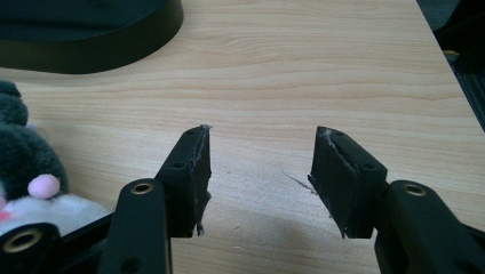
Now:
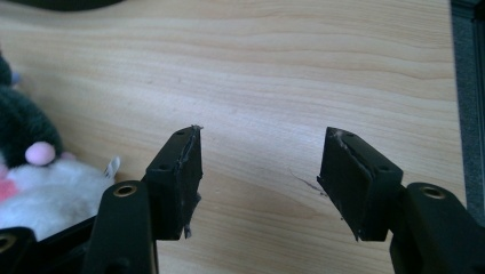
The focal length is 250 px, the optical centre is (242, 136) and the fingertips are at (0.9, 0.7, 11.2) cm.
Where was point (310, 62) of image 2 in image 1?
[317, 94]
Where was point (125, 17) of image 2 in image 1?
[138, 73]
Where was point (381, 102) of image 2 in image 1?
[396, 123]
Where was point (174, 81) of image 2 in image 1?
[185, 122]
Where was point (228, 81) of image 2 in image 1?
[238, 117]
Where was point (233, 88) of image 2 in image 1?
[245, 123]
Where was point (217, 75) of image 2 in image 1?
[228, 113]
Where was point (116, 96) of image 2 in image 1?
[127, 140]
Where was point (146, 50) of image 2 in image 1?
[158, 98]
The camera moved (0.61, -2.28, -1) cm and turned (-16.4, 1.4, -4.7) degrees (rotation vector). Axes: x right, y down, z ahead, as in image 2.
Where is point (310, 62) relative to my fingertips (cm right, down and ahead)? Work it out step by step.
Same point in image 1: (317, 94)
Lens distortion: small
Corrected for the turn = (317, 94) rotated by (16.4, -1.4, 4.7) degrees = (323, 22)
Parallax in y = 22 − 62 = -40 px
Pixels from centre = 22 − 136 = -114 px
Depth = (focal length × move down − pixels from centre × move ahead) / parallax = (250 × (-2.28) − (-114) × (-1)) / (-40) = (-570 − 114) / (-40) = -684 / (-40) = 17.1 cm
Right of the camera = (x − centre x) × depth / focal length = (310 − 242) × 17.1 / 250 = 4.7 cm
Down from the camera = (y − centre y) × depth / focal length = (62 − 136) × 17.1 / 250 = -5.1 cm
From the fingertips = (right, down, depth) − fingertips = (4.7, -5.1, 17.1) − (0.9, 0.7, 11.2) = (3.8, -5.8, 5.9) cm
Is that point where the fingertips would close? no
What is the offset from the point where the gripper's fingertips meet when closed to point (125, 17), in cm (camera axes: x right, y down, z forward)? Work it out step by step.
Same point in image 1: (138, 73)
Lens distortion: small
Corrected for the turn = (138, 73) rotated by (16.4, -1.4, 4.7) degrees = (126, -23)
Parallax in y = -23 − 17 = -40 px
Pixels from centre = -23 − 136 = -159 px
Depth = (focal length × move down − pixels from centre × move ahead) / parallax = (250 × (-2.28) − (-159) × (-1)) / (-40) = (-570 − 159) / (-40) = -729 / (-40) = 18.2 cm
Right of the camera ≈ -8.6 cm
Down from the camera ≈ -8.8 cm
From the fingertips = (right, down, depth) − fingertips = (-8.6, -8.8, 18.2) − (0.9, 0.7, 11.2) = (-9.5, -9.5, 7.0) cm
Is that point where the fingertips would close? no
